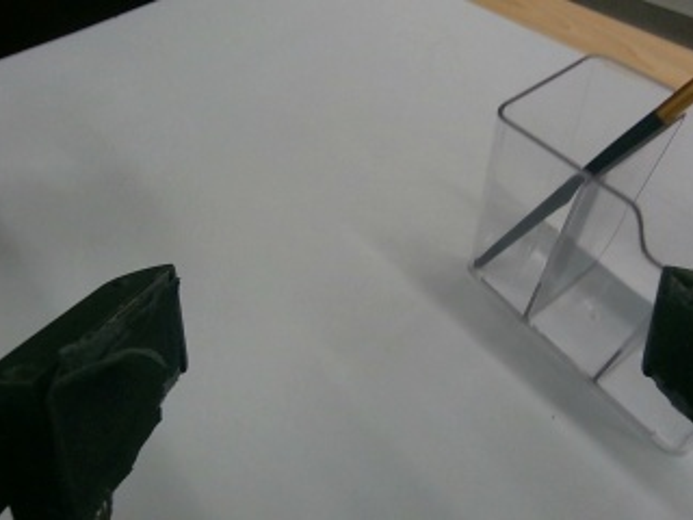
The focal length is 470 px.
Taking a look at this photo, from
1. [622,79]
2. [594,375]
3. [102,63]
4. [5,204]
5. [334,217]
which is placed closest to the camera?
[622,79]

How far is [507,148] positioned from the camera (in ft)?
0.575

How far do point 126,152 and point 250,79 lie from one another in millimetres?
110

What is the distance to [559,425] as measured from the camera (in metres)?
0.202

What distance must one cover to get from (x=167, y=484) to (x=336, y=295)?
11.5cm

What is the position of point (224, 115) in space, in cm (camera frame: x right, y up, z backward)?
(-8.9, 10.6, -34.9)

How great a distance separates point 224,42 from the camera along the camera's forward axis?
1.338 ft

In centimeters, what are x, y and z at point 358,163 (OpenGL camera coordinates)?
(0.8, 6.3, -30.9)

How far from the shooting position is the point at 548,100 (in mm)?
186

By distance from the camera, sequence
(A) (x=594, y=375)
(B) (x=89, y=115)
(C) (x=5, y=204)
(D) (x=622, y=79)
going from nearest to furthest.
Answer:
(D) (x=622, y=79) < (A) (x=594, y=375) < (C) (x=5, y=204) < (B) (x=89, y=115)

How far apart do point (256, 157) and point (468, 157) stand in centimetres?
14.1

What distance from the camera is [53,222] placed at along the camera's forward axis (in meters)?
0.301

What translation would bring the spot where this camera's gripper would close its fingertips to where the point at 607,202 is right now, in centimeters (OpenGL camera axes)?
(7.0, 2.5, -3.5)

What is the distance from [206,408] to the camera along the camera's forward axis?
22.3cm

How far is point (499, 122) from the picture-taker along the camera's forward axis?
0.560 feet

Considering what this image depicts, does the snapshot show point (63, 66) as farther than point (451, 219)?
Yes

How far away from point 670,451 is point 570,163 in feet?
0.441

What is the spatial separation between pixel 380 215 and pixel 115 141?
0.202 m

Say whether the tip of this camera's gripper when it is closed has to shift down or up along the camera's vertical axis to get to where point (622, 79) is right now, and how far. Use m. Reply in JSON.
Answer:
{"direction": "up", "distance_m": 0.079}

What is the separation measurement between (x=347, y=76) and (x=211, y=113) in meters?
0.107

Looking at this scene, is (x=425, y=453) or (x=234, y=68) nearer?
(x=425, y=453)

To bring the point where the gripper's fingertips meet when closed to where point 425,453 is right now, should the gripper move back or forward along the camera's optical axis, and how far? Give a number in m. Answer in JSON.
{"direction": "forward", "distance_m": 0.089}

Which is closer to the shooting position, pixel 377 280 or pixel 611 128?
pixel 611 128

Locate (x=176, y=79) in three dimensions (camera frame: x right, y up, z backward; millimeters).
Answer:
(-135, 145, -381)

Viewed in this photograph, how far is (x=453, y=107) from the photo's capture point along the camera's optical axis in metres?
0.333

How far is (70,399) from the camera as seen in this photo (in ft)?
0.198

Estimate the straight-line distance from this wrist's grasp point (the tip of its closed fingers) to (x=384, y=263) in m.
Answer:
0.149
